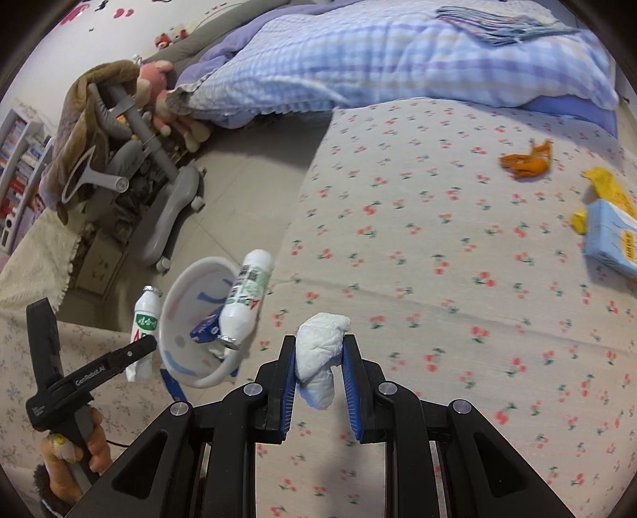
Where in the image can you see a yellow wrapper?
(607, 187)

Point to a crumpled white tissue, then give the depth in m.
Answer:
[323, 351], 0.104 m

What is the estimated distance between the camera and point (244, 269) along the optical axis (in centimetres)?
26.3

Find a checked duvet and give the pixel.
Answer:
(398, 60)

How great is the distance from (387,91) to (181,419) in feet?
1.621

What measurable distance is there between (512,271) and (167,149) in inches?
70.77

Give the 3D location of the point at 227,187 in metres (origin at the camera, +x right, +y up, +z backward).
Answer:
(-0.412, 0.413, -0.975)

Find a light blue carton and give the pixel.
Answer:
(613, 239)

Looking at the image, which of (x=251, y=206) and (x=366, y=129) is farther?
(x=251, y=206)

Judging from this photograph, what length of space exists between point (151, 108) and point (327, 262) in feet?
5.194

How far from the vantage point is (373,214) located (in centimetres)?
23.3

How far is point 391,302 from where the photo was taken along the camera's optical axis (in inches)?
7.65

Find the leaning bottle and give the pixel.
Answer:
[245, 299]

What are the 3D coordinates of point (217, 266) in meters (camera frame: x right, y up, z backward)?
(-0.154, 0.020, -0.342)

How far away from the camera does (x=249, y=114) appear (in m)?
0.788

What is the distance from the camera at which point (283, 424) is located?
0.064m

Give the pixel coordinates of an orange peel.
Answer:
(528, 161)

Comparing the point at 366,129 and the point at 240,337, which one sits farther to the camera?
the point at 366,129

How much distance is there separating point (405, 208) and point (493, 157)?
131 millimetres

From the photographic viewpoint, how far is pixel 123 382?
0.464 meters

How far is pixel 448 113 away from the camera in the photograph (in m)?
0.242

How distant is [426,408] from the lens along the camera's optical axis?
0.067m

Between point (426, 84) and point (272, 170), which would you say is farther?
point (272, 170)
